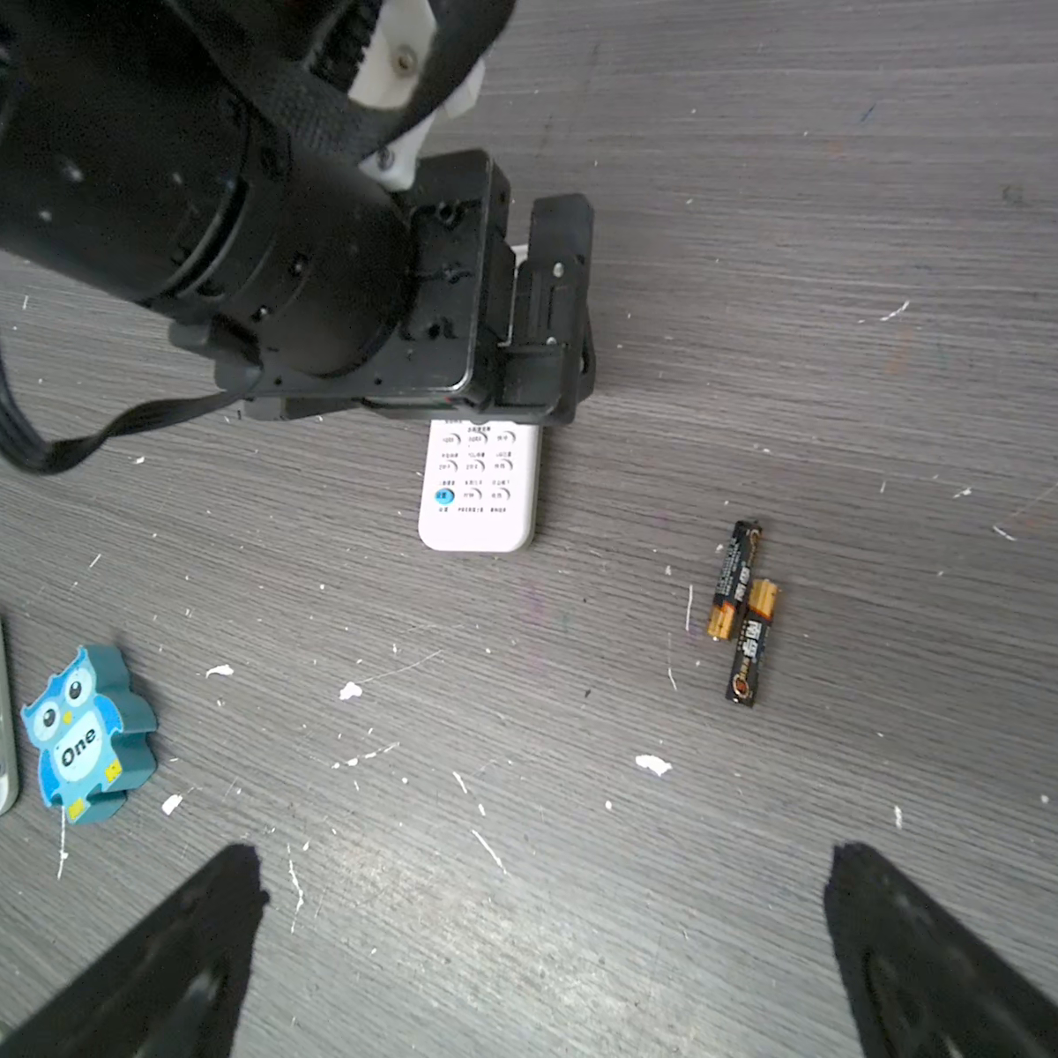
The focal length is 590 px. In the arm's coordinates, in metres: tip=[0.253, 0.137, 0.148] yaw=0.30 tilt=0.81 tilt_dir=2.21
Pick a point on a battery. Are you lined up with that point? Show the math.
Battery: at (742, 545)
Where the gripper would land, going straight down: (667, 785)
Offset right in the image ≈ 0.033 m
Offset up in the image ≈ 0.081 m
Image right, in the arm's axes = (cos(yaw), sin(yaw)) = (cos(0.30), sin(0.30)) = (0.955, 0.296)
Image up, in the arm's axes = (-sin(yaw), cos(yaw)) = (-0.296, 0.955)
Move = offset right × image right + offset up × image up = 0.033 × (0.955, 0.296) + 0.081 × (-0.296, 0.955) = (0.008, 0.087) m
Target = tip + move = (0.253, 0.137) + (0.008, 0.087) = (0.261, 0.224) m
Length of the move = √(0.008² + 0.087²) = 0.087 m
Lined up (within 0.02 m)? 0.087 ≥ 0.02, so no
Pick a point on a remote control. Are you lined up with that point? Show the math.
Remote control: at (484, 457)
Where the gripper would land, going straight down: (667, 785)
Offset right in the image ≈ -0.066 m
Offset up in the image ≈ 0.121 m
Image right, in the arm's axes = (cos(yaw), sin(yaw)) = (cos(0.30), sin(0.30)) = (0.955, 0.296)
Image up, in the arm's axes = (-sin(yaw), cos(yaw)) = (-0.296, 0.955)
Move = offset right × image right + offset up × image up = -0.066 × (0.955, 0.296) + 0.121 × (-0.296, 0.955) = (-0.099, 0.096) m
Target = tip + move = (0.253, 0.137) + (-0.099, 0.096) = (0.154, 0.233) m
Length of the move = √((-0.099)² + 0.096²) = 0.138 m
Lined up (within 0.02 m)? 0.138 ≥ 0.02, so no
